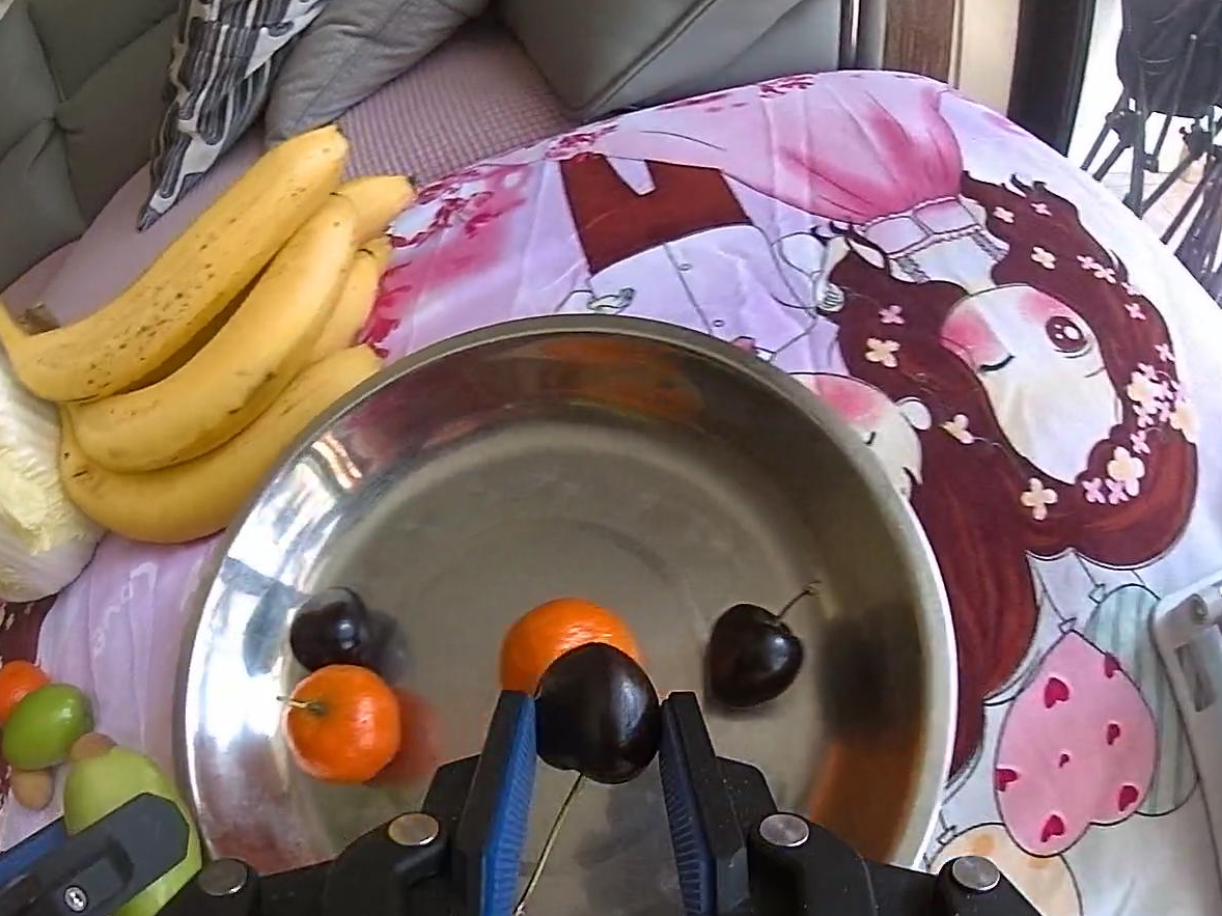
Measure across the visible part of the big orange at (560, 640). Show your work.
True size: about 3.4 cm
Edges: (500, 658), (623, 622)
Size in pixels = sqrt((623 - 500)^2 + (658 - 622)^2) = 128 px
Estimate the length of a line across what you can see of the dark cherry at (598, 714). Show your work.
True size: about 2.6 cm
Edges: (598, 643), (598, 781)
Size in pixels = 781 - 643 = 138 px
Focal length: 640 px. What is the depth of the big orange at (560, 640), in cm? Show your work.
Distance from the camera = focal length * true size / size in pixels = 640 * 3.4 / 128 = 17.0 cm
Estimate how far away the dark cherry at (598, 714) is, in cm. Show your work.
Distance from the camera = focal length * true size / size in pixels = 640 * 2.6 / 138 = 12.1 cm
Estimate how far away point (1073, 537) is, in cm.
16.3
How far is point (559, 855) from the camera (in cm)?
16.6
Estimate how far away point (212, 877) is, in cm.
6.5
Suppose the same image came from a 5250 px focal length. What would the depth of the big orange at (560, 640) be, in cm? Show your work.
Distance from the camera = focal length * true size / size in pixels = 5250 * 3.4 / 128 = 139.5 cm
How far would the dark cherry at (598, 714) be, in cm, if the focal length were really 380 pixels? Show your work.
Distance from the camera = focal length * true size / size in pixels = 380 * 2.6 / 138 = 7.2 cm
